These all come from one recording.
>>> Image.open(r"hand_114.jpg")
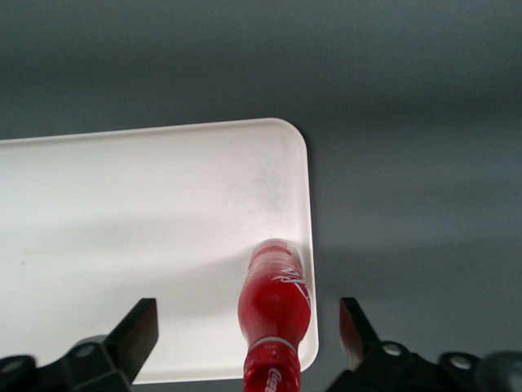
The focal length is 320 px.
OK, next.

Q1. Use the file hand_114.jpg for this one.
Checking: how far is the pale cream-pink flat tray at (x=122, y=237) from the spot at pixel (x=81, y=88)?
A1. 0.157 m

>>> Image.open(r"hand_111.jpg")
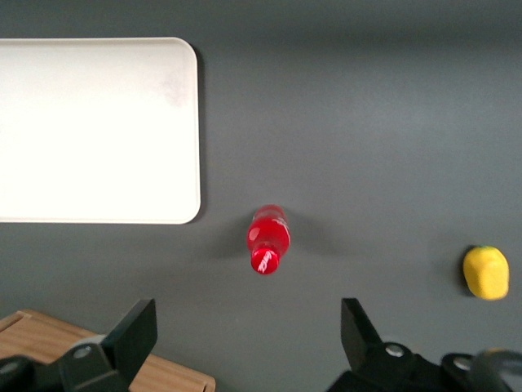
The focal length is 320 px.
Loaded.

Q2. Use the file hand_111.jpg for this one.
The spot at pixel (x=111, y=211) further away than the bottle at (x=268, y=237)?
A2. yes

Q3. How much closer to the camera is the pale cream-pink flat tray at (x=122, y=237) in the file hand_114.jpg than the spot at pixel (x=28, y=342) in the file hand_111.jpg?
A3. 0.122 m

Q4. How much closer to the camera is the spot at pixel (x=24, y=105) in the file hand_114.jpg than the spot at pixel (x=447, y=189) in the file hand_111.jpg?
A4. 0.147 m

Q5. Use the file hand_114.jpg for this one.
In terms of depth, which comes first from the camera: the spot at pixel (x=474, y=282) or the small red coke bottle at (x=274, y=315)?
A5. the small red coke bottle at (x=274, y=315)

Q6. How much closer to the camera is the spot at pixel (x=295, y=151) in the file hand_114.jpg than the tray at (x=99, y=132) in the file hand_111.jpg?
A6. 0.152 m

